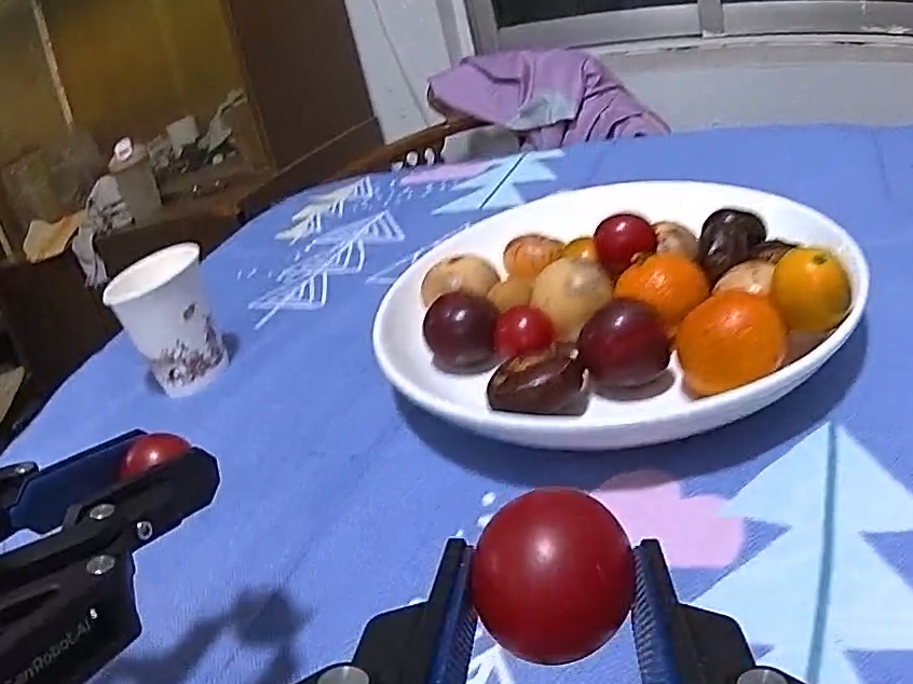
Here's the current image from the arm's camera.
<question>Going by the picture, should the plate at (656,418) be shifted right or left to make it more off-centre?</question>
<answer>right</answer>
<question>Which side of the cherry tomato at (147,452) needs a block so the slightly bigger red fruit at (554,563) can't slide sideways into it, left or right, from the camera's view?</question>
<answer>right</answer>
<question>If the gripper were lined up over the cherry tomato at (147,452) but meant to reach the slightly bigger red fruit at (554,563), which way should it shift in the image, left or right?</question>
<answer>right</answer>
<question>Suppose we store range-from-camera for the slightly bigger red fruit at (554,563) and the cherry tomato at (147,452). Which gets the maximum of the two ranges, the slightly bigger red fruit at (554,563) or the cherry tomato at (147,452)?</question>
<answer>the cherry tomato</answer>
